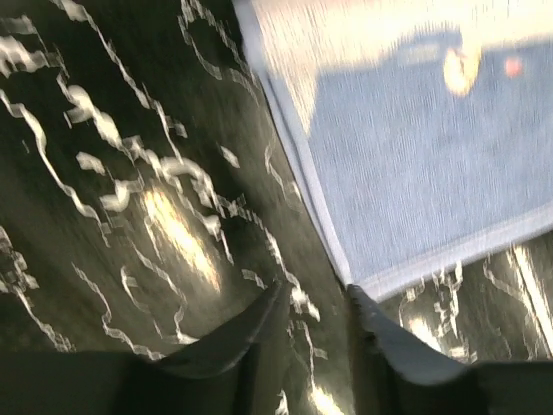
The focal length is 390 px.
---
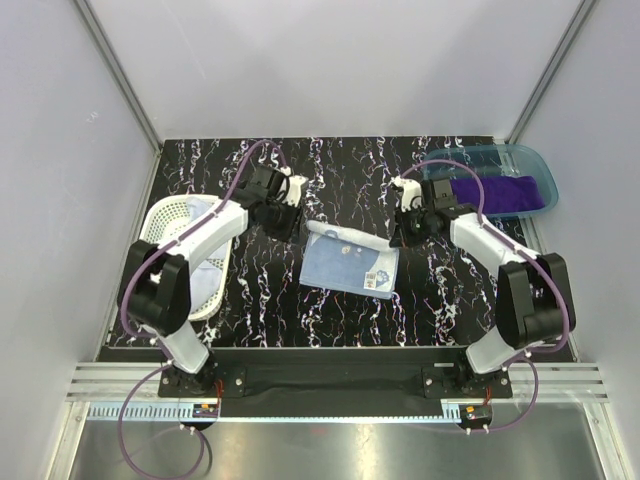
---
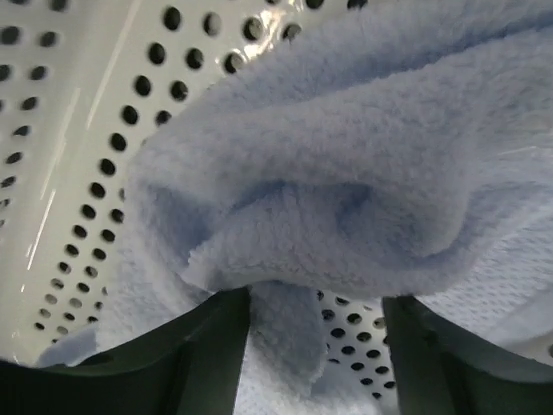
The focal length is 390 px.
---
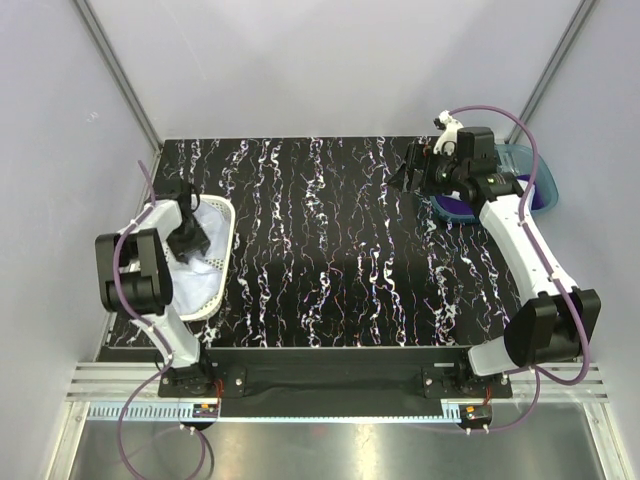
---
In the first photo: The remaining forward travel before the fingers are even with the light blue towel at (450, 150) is 11.0 centimeters.
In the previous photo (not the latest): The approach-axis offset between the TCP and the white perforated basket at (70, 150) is 3.6 centimeters.
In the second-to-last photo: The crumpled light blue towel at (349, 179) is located 4.9 centimeters from the end effector's fingertips.
